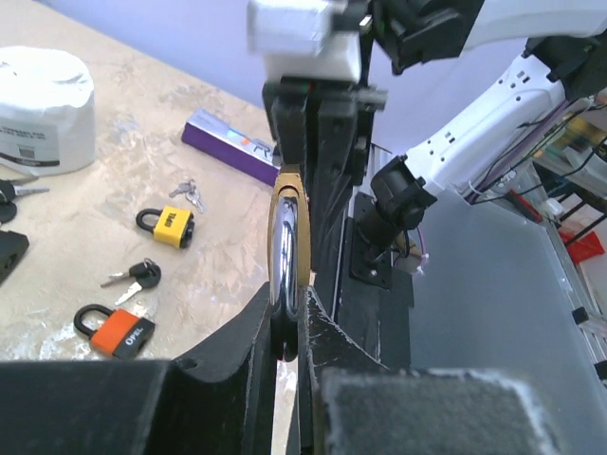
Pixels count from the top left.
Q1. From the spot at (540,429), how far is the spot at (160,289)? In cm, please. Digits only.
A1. 44.0

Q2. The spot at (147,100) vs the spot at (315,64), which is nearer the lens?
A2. spot at (315,64)

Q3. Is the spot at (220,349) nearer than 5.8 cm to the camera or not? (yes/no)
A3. no

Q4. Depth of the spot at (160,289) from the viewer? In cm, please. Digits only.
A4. 42.4

